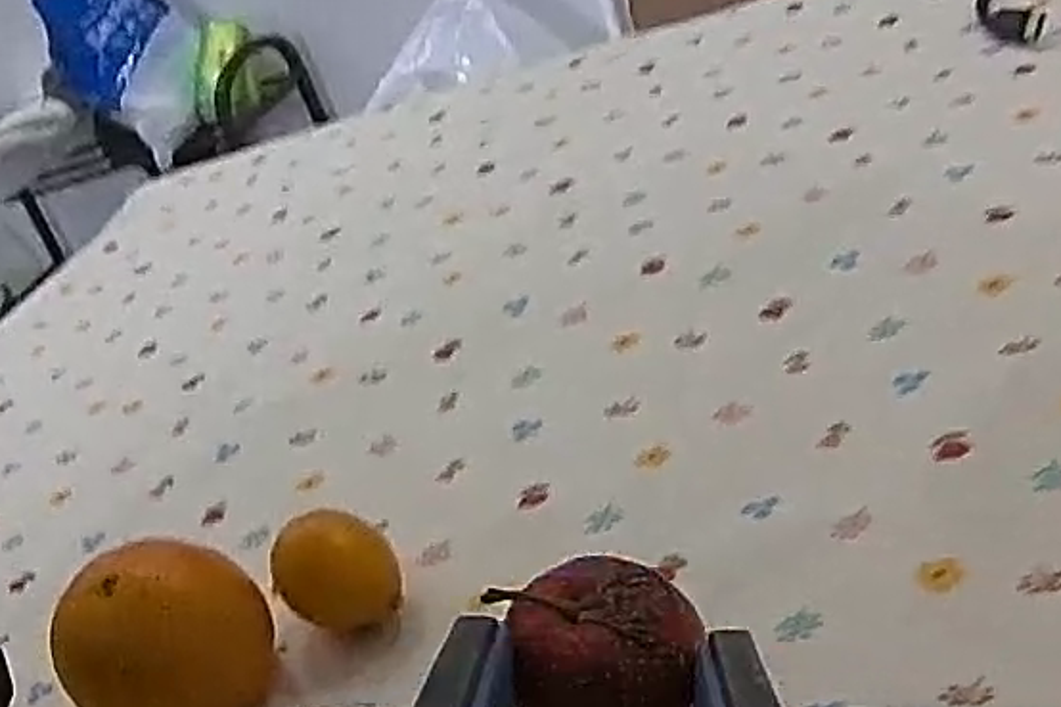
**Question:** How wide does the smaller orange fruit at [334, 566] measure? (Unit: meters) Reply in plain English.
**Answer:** The width across the smaller orange fruit at [334, 566] works out to 0.025 m.

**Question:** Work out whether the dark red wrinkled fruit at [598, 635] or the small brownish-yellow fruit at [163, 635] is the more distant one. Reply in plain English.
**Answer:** Checking the dark red wrinkled fruit at [598, 635] against the small brownish-yellow fruit at [163, 635], the farther from the camera turns out to be the small brownish-yellow fruit.

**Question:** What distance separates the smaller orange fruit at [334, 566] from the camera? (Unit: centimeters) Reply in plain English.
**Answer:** The camera is separated from the smaller orange fruit at [334, 566] by 26.2 cm.

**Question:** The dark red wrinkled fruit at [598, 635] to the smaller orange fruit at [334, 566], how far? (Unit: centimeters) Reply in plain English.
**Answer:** The dark red wrinkled fruit at [598, 635] and the smaller orange fruit at [334, 566] sit about 13.7 cm from each other.

